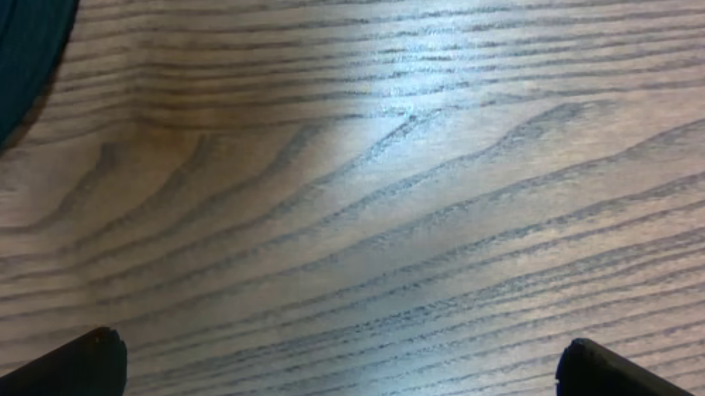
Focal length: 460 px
Need to know if pixel (272,34) is further from the camera than pixel (368,372). no
camera to pixel (330,99) distance pls 0.140 meters
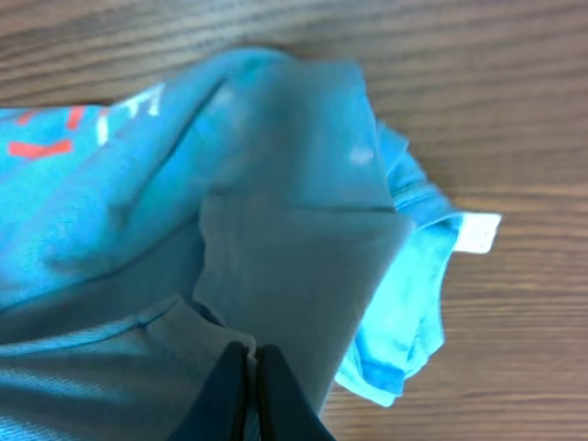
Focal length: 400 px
Need to know if pixel (462,391) is further from the camera than pixel (90,218). yes
camera to pixel (319,170) distance pls 0.203 meters
